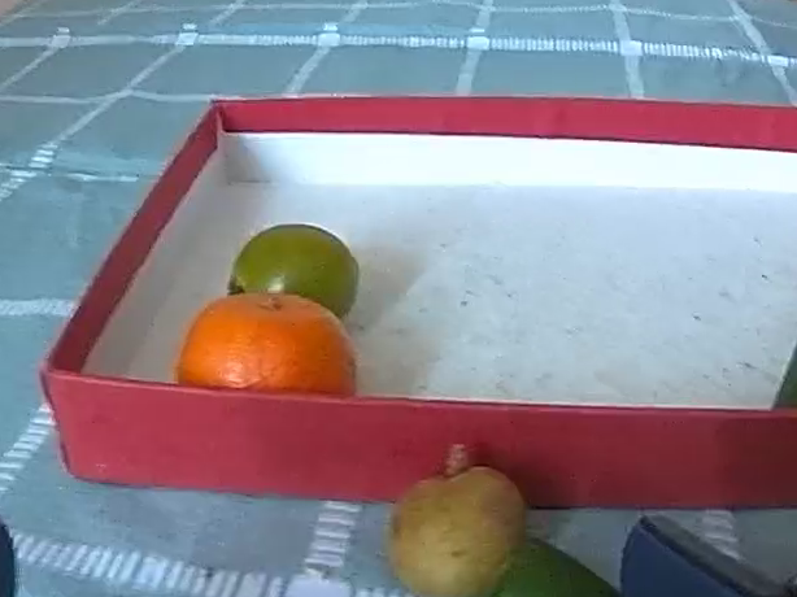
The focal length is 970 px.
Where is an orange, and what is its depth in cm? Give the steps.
Position in the image: (278, 343)
Edges: (185, 338), (351, 345)
Apparent size = √((351 - 185)² + (345 - 338)²) = 166 px
Actual size ≈ 4.0 cm
Depth = focal length × actual size / apparent size = 970 × 4.0 / 166 = 23.4 cm
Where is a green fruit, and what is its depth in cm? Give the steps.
Position in the image: (306, 261)
Edges: (241, 251), (357, 278)
Apparent size = √((357 - 241)² + (278 - 251)²) = 119 px
Actual size ≈ 3.4 cm
Depth = focal length × actual size / apparent size = 970 × 3.4 / 119 = 27.7 cm
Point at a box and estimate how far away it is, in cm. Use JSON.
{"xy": [588, 284], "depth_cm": 30.5}
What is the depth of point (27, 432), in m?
0.26
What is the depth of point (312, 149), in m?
0.38
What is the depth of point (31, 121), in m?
0.47
